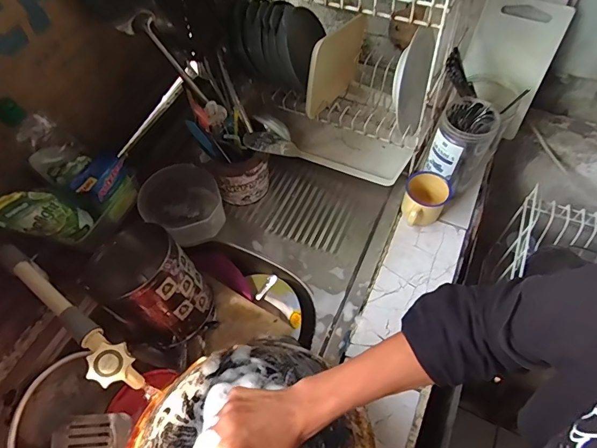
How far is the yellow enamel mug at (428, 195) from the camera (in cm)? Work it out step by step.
Opposite edges: (425, 171), (425, 226)
Actual span ≈ 9.7 cm
Apparent span = 226 − 171 = 55 px
Focal length ≈ 410 px
Depth = focal length × actual span / apparent span = 410 × 9.7 / 55 = 72.3 cm
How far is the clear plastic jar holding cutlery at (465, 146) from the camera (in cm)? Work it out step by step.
Opposite edges: (495, 110), (451, 196)
Actual span ≈ 17.1 cm
Apparent span = √((495 − 451)² + (196 − 110)²) = 97 px
Depth = focal length × actual span / apparent span = 410 × 17.1 / 97 = 72.3 cm
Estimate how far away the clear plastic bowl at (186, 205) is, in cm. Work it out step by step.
Opposite edges: (136, 204), (223, 204)
Actual span ≈ 15.9 cm
Apparent span = 223 − 136 = 87 px
Depth = focal length × actual span / apparent span = 410 × 15.9 / 87 = 74.9 cm
